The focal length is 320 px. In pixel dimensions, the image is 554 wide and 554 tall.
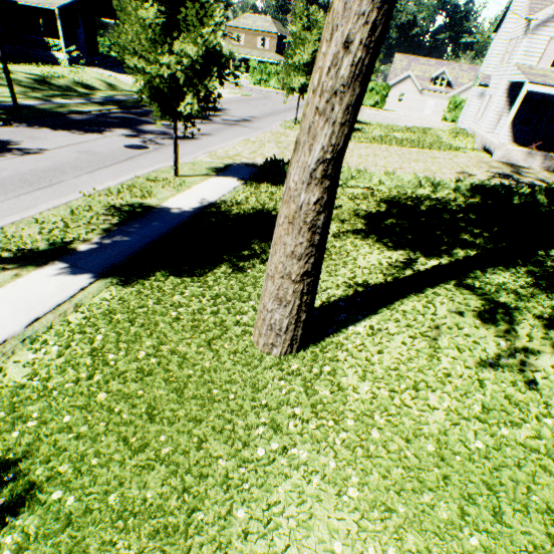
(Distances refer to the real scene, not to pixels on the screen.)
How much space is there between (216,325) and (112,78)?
33.5 m

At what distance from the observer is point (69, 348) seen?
458cm

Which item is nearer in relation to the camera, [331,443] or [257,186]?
[331,443]

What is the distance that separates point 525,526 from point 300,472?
2131 mm

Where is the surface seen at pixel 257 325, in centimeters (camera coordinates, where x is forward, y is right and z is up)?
(480, -30, -74)

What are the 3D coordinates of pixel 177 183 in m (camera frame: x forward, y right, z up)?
(11.11, -3.45, 3.22)

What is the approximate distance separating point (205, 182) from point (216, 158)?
360 cm

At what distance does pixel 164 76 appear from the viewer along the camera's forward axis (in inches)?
372

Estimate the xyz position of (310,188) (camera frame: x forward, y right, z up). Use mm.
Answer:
(3473, 357, 942)

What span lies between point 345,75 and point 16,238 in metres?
7.45

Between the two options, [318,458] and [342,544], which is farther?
[318,458]

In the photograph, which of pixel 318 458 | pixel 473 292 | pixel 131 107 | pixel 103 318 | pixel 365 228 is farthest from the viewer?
pixel 131 107

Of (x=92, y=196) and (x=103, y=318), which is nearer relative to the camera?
(x=103, y=318)

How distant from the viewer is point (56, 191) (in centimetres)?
938

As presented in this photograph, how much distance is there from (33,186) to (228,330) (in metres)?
8.45

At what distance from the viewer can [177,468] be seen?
130 inches

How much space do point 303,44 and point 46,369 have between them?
2529cm

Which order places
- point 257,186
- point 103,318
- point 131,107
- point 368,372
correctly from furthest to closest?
point 131,107 > point 257,186 > point 103,318 > point 368,372

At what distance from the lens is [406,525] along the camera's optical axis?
2.97 metres

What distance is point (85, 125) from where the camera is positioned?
16.2 m

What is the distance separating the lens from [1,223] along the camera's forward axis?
7.47 meters

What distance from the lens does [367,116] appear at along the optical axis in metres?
37.4

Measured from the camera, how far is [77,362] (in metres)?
4.40
